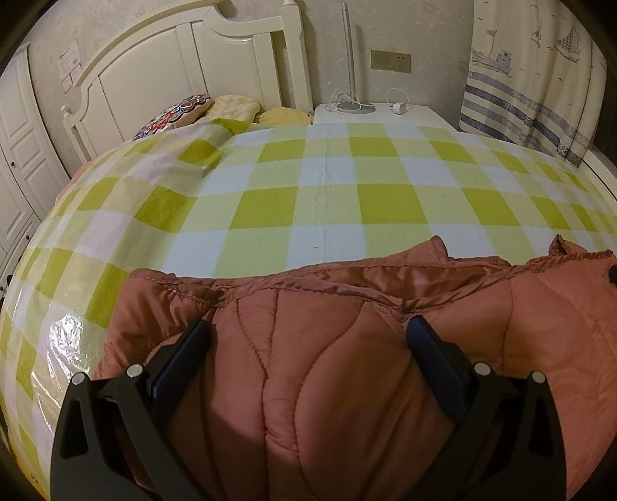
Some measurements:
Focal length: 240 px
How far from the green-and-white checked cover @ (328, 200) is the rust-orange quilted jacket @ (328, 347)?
roughly 0.143 meters
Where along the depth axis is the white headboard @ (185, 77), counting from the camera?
roughly 0.746 meters
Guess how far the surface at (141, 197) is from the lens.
roughly 0.208 meters
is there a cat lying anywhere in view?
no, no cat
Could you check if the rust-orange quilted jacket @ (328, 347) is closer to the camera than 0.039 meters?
no
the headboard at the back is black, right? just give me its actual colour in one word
white
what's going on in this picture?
black gripper fingers are up against a reddish-brown quilted garment in a bedroom, with a checked cover spread out behind it.
